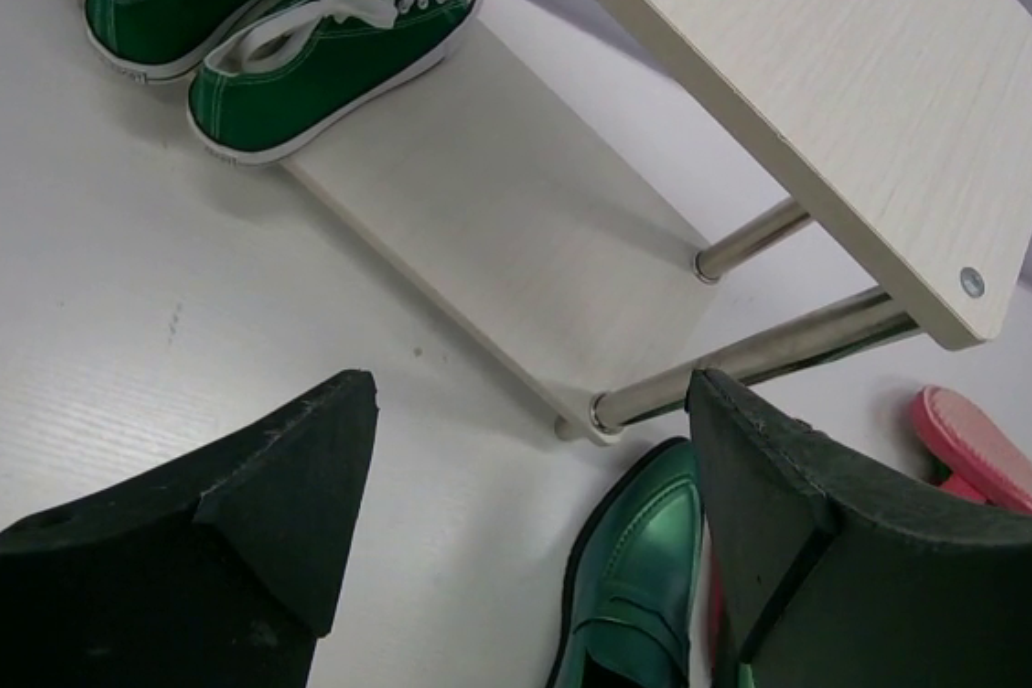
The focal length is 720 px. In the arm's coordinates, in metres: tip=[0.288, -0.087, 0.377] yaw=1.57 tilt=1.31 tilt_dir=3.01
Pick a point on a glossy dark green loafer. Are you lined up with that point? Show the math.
Glossy dark green loafer: at (617, 679)
Where the gripper would land, going straight down: (303, 529)
Gap right in the picture ≈ 0.185 m
Gap up in the picture ≈ -0.089 m
Picture right, in the arm's axes = (cos(yaw), sin(yaw)) = (cos(1.57), sin(1.57)) = (0.001, 1.000)
Picture up, in the arm's axes = (-sin(yaw), cos(yaw)) = (-1.000, 0.001)
Move = gap right · picture right + gap up · picture up = 0.185 · (0.001, 1.000) + (-0.089) · (-1.000, 0.001) = (0.089, 0.185) m
Goal = tip + move = (0.288, -0.087) + (0.089, 0.185) = (0.377, 0.098) m
Distance to move = √(0.089² + 0.185²) = 0.205 m
Lined up (within 0.02 m)? 0.205 ≥ 0.02, so no
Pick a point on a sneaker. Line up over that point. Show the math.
Sneaker: at (390, 10)
Where the gripper would land, going straight down: (303, 529)
Gap right in the picture ≈ -0.005 m, ignoring height (the point only appears right of the landing spot because of the viewpoint)
Gap up in the picture ≈ 0.287 m
Picture right, in the arm's axes = (cos(yaw), sin(yaw)) = (cos(1.57), sin(1.57)) = (0.001, 1.000)
Picture up, in the arm's axes = (-sin(yaw), cos(yaw)) = (-1.000, 0.001)
Move = gap right · picture right + gap up · picture up = -0.005 · (0.001, 1.000) + 0.287 · (-1.000, 0.001) = (-0.287, -0.005) m
Goal = tip + move = (0.288, -0.087) + (-0.287, -0.005) = (0.001, -0.092) m
Distance to move = √((-0.287)² + (-0.005)²) = 0.287 m
Already lined up (within 0.02 m)? 0.287 ≥ 0.02, so no
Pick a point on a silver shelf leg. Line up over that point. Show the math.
Silver shelf leg: at (866, 321)
Where the gripper would land, going straight down: (303, 529)
Gap right in the picture ≈ 0.176 m
Gap up in the picture ≈ 0.063 m
Picture right, in the arm's axes = (cos(yaw), sin(yaw)) = (cos(1.57), sin(1.57)) = (0.001, 1.000)
Picture up, in the arm's axes = (-sin(yaw), cos(yaw)) = (-1.000, 0.001)
Move = gap right · picture right + gap up · picture up = 0.176 · (0.001, 1.000) + 0.063 · (-1.000, 0.001) = (-0.063, 0.176) m
Goal = tip + move = (0.288, -0.087) + (-0.063, 0.176) = (0.225, 0.089) m
Distance to move = √((-0.063)² + 0.176²) = 0.187 m
Already lined up (within 0.02 m)? 0.187 ≥ 0.02, so no
